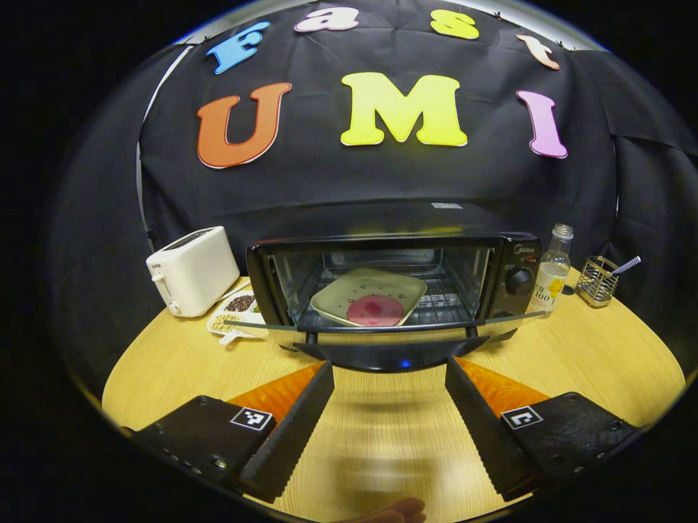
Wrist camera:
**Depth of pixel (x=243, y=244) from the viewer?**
59.4 centimetres

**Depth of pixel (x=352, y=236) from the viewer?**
23.0 centimetres

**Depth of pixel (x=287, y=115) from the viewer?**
47.8 centimetres

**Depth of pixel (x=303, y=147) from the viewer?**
50.4 centimetres

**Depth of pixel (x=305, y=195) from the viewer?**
54.3 centimetres

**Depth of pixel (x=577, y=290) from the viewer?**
31.5 centimetres

